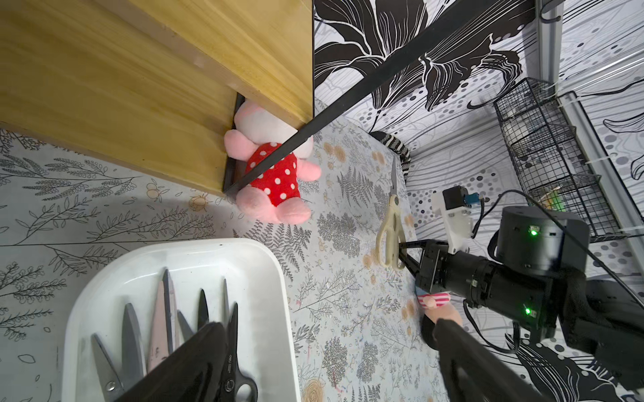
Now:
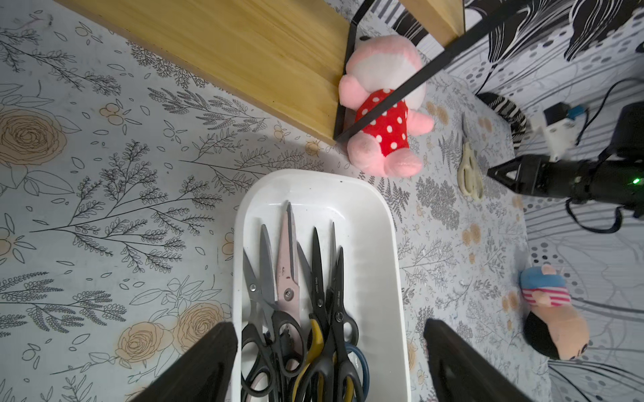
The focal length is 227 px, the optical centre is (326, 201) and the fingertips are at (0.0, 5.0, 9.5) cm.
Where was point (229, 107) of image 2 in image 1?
[79, 169]
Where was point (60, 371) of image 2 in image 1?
out of view
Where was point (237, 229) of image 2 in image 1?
[70, 327]
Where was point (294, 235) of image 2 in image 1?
[174, 305]
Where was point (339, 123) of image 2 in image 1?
[229, 173]
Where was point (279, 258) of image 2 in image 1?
[152, 337]
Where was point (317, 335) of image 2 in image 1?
out of view
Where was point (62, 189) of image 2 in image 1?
out of view
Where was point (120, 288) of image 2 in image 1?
out of view
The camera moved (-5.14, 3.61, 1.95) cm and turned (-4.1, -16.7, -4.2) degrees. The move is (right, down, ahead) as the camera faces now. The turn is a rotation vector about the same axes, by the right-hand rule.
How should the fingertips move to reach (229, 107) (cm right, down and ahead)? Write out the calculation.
Match in image 1: (79, 169)
Lens distortion: small, but non-square pixels can throw off triangulation
Depth ≈ 24.3 cm
Right of the camera ≈ -10.4 cm
Down from the camera ≈ -9.6 cm
Offset = (right, down, depth) - fingertips = (-10.4, -9.6, 24.3) - (0.0, 5.0, 9.5) = (-10.4, -14.6, 14.8) cm
Between the fingers? no
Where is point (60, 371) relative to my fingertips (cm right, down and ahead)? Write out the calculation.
Match in image 1: out of view, so can't triangulate
Depth ≈ 15.1 cm
Right of the camera ≈ -17.8 cm
Down from the camera ≈ 10.6 cm
Offset = (right, down, depth) - fingertips = (-17.8, 10.6, 15.1) - (0.0, 5.0, 9.5) = (-17.8, 5.6, 5.6) cm
Between the fingers? no
